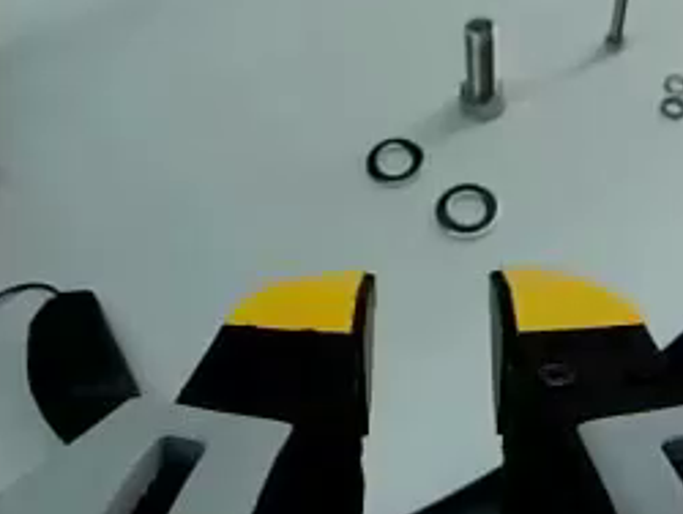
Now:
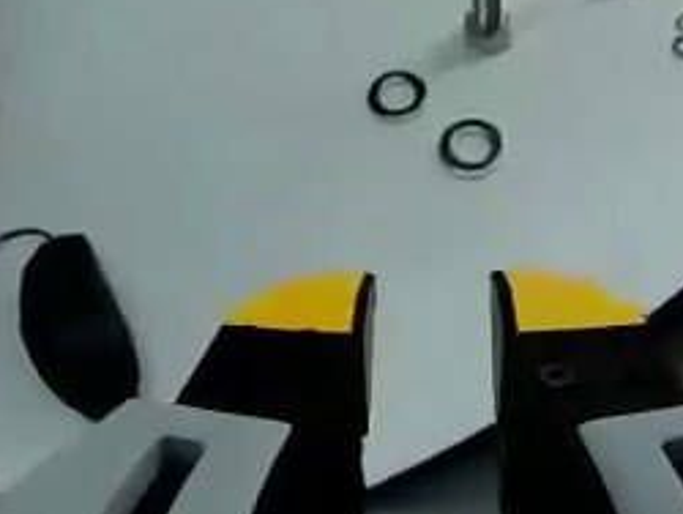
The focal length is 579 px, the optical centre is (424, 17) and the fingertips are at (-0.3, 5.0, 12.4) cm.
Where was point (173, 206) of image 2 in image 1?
[178, 265]
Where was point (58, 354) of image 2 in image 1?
[67, 403]
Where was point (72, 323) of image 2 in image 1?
[81, 377]
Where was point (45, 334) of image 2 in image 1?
[53, 385]
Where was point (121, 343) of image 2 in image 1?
[129, 392]
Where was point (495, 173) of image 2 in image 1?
[490, 234]
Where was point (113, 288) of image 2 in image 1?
[121, 342]
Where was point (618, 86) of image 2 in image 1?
[609, 148]
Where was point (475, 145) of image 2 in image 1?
[471, 208]
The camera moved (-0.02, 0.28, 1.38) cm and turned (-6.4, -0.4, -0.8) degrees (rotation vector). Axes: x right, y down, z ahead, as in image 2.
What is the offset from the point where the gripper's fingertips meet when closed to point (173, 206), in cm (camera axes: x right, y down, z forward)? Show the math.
Match in image 1: (178, 265)
Lens distortion: too large to triangulate
Depth by eye ≈ 29.8 cm
Right of the camera ≈ -14.4 cm
Down from the camera ≈ 10.8 cm
From the fingertips = (right, down, depth) - fingertips = (-14.4, 10.8, 29.8) - (-0.3, 5.0, 12.4) = (-14.1, 5.8, 17.4) cm
Between the fingers? no
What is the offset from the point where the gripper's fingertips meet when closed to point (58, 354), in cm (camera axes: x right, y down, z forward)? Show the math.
Match in image 1: (67, 403)
Lens distortion: too large to triangulate
Depth by eye ≈ 21.1 cm
Right of the camera ≈ -18.4 cm
Down from the camera ≈ 16.9 cm
From the fingertips = (right, down, depth) - fingertips = (-18.4, 16.9, 21.1) - (-0.3, 5.0, 12.4) = (-18.1, 11.9, 8.7) cm
Between the fingers? no
